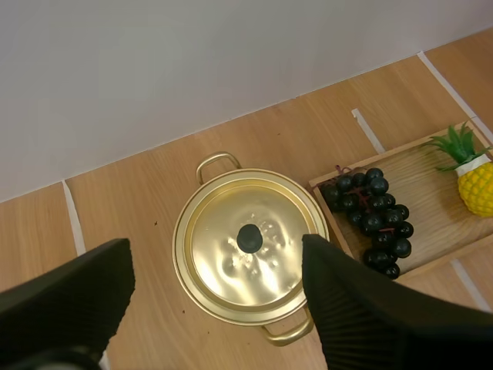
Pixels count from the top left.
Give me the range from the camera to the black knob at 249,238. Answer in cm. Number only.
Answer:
31.1
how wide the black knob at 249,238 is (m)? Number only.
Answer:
0.027
